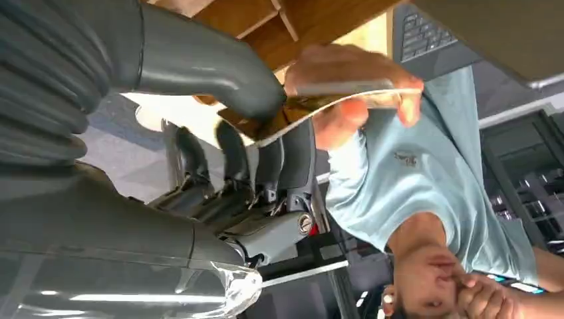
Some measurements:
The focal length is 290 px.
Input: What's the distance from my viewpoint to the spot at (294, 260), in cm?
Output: roughly 99.8 cm
